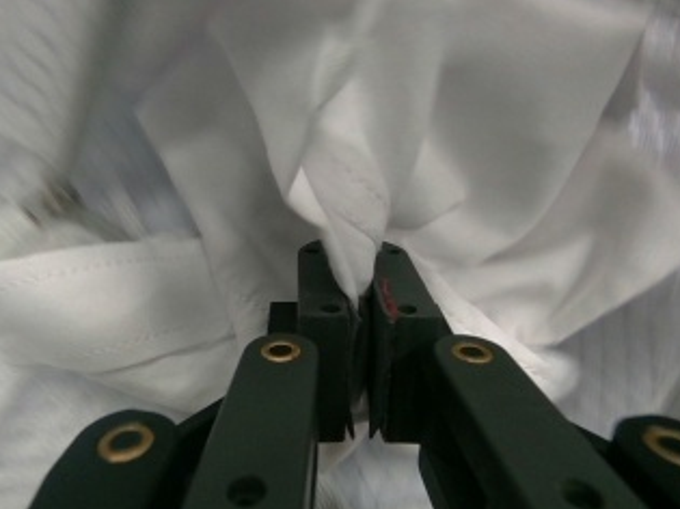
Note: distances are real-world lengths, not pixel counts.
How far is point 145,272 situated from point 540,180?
107 millimetres

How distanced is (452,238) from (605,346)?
5.9 centimetres

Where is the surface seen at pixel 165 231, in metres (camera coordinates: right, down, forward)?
(-0.048, -0.006, 0.125)

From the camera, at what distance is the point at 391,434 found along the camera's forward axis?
8.1 centimetres

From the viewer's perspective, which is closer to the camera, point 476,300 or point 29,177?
point 29,177

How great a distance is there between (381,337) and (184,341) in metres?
0.06

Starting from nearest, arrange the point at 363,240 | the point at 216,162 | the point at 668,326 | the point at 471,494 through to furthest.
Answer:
the point at 471,494 → the point at 363,240 → the point at 216,162 → the point at 668,326

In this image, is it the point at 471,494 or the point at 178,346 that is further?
the point at 178,346

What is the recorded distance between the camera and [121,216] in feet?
0.41

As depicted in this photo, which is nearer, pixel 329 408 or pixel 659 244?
pixel 329 408

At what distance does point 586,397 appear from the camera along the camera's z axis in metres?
0.14

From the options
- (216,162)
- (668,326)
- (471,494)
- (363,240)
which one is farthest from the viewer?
(668,326)

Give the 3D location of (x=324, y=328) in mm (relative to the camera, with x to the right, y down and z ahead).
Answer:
(-3, 12, 77)

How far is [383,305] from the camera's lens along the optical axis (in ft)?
0.27

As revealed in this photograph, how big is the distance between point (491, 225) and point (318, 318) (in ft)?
0.26

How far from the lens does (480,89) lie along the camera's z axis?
0.13 metres

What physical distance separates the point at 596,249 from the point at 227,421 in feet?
0.42

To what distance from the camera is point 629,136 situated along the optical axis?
148 millimetres

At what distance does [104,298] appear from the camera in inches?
4.05

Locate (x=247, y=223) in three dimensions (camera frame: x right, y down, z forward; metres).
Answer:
(-0.025, -0.008, 0.124)

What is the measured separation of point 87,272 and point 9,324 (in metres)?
0.02

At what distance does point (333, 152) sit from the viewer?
100mm

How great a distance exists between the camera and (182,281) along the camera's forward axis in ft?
0.38
